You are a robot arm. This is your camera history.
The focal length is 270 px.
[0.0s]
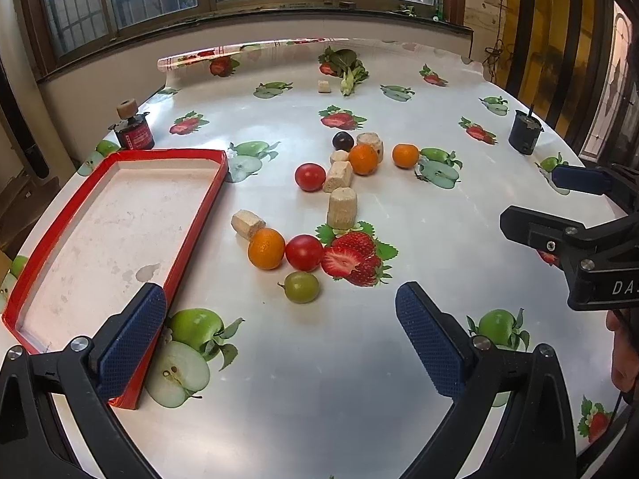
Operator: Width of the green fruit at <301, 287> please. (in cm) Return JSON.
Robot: {"value_cm": 2.8}
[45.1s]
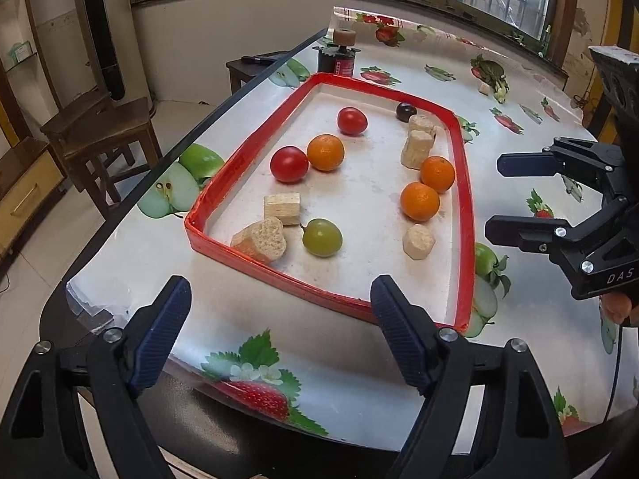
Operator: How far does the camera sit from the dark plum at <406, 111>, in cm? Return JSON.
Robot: {"value_cm": 31.2}
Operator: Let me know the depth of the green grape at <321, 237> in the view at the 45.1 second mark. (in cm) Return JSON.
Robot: {"value_cm": 18.2}
